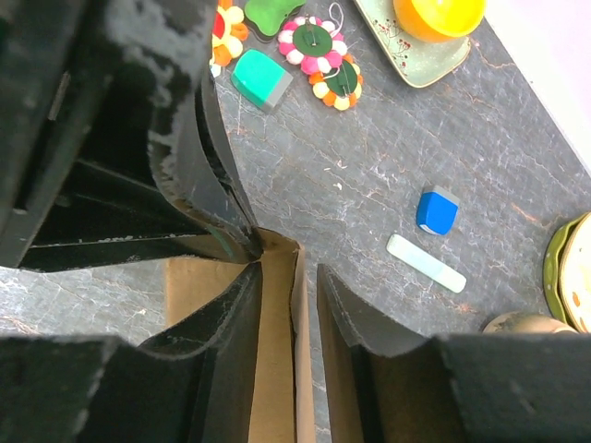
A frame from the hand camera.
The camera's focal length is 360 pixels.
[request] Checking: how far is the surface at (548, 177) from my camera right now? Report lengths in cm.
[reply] 53.6 centimetres.
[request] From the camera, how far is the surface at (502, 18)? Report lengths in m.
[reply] 0.516 metres.
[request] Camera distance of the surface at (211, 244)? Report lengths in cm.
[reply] 12.8 centimetres.
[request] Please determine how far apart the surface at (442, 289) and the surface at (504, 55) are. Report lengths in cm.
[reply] 35.1 centimetres.
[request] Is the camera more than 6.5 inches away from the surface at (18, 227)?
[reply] No.
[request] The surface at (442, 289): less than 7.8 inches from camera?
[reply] No.
